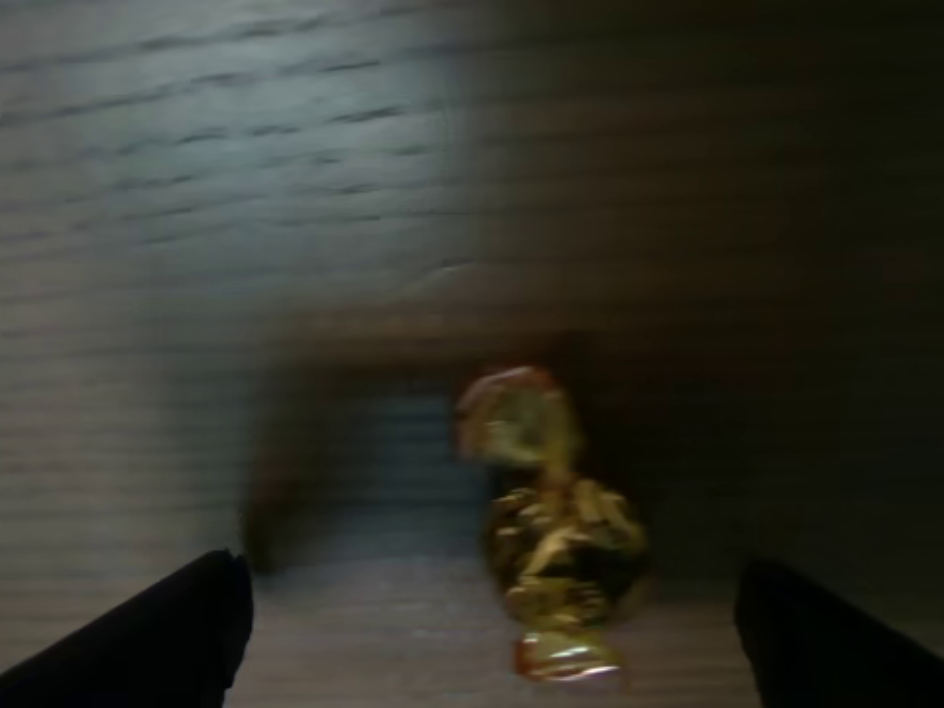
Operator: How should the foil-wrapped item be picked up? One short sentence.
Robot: Grip it gently around its middle so the wrapper doesn't tear.
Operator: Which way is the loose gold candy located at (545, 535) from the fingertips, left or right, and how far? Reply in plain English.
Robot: It's 5 millimetres to the right.
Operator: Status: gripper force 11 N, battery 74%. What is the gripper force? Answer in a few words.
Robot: 11 N
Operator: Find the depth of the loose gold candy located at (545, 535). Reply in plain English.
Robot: Somewhere near 81 millimetres.
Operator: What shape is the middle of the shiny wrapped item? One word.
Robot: Round
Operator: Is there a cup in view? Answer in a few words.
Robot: No, there's no cup.
